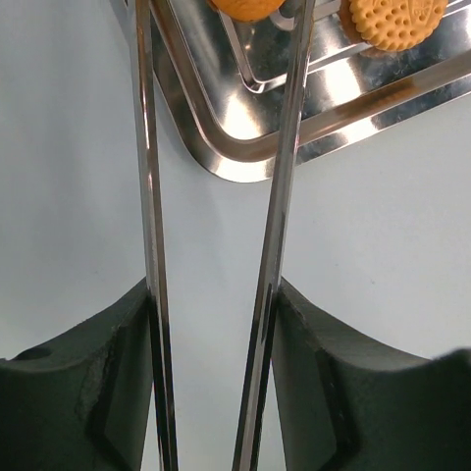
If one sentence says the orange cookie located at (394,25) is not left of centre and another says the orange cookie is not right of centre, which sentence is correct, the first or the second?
the first
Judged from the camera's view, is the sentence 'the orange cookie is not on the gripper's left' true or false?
true
